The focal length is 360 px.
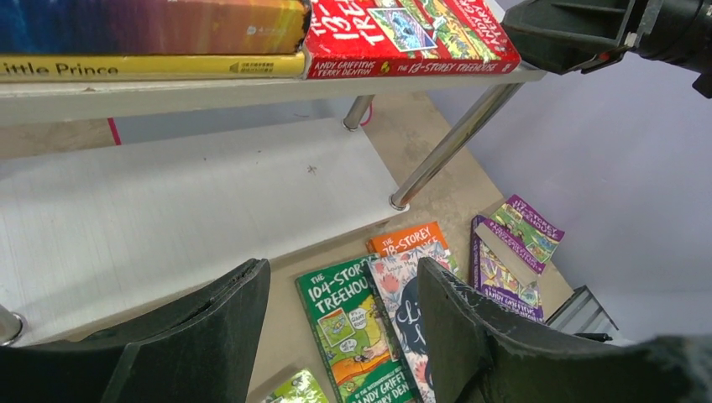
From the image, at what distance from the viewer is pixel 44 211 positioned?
363 millimetres

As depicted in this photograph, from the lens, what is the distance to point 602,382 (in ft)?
0.137

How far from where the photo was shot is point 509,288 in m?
0.607

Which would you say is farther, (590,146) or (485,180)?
(485,180)

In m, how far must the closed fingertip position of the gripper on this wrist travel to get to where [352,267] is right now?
0.375

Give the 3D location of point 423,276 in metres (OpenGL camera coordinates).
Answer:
(0.023, -0.027, -0.135)

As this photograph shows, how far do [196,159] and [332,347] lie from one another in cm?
29.5

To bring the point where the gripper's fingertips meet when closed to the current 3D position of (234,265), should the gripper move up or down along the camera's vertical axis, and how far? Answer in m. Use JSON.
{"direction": "down", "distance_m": 0.045}

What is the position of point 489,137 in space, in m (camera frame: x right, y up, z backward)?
(0.291, 0.153, -0.816)

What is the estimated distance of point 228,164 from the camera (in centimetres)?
47.9

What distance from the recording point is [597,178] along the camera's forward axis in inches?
26.18

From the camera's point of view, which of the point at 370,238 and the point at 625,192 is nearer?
the point at 370,238

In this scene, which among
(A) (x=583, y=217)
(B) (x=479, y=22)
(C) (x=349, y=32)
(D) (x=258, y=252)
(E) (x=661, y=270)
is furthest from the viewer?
(A) (x=583, y=217)

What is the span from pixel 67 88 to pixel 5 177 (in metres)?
0.340

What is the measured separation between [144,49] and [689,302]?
0.823m

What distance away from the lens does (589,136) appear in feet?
2.146

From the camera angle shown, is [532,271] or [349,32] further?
[532,271]

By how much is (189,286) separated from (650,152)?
0.715 meters

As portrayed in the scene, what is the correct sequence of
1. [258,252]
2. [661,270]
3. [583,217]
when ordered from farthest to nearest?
[583,217]
[661,270]
[258,252]

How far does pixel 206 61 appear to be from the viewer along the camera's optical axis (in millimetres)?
156

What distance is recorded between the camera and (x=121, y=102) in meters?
0.150

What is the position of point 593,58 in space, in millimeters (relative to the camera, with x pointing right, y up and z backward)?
(188, 119, -289)

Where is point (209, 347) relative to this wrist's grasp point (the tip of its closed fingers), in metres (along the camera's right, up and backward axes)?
(-0.030, -0.010, 0.060)

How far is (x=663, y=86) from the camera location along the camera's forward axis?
0.556m

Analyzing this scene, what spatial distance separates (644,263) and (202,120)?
0.774m

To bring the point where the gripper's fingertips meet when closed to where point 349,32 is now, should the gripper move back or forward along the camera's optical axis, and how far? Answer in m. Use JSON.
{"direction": "forward", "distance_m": 0.057}

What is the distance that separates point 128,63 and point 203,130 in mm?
375
